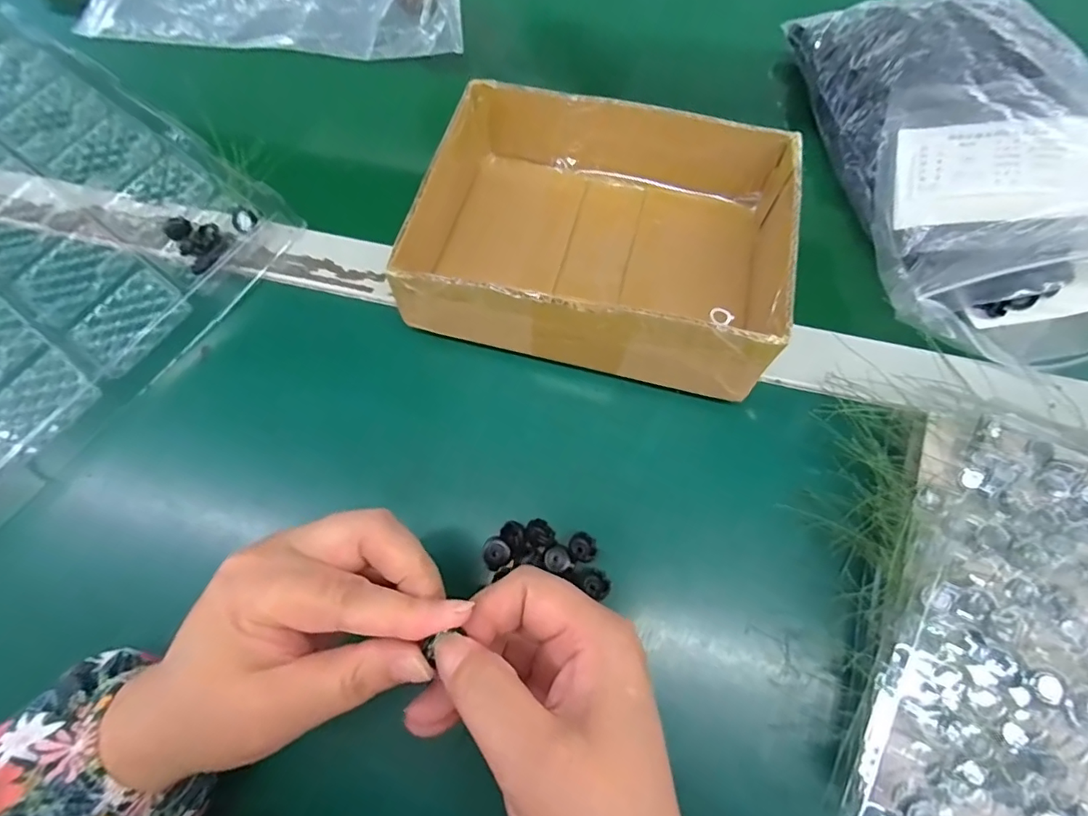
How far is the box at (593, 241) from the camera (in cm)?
30.7
